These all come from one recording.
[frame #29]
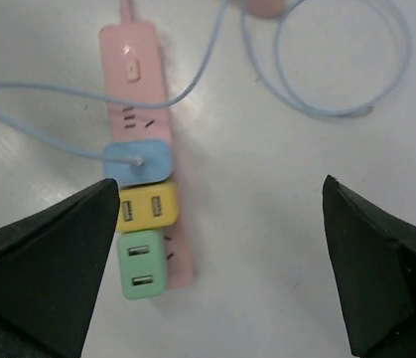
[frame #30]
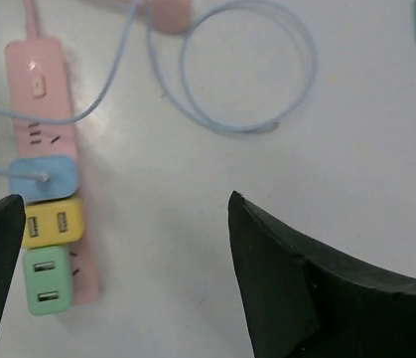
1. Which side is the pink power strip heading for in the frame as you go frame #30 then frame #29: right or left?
right
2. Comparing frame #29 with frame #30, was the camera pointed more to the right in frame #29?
no
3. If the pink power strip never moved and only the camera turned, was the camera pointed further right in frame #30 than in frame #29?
yes
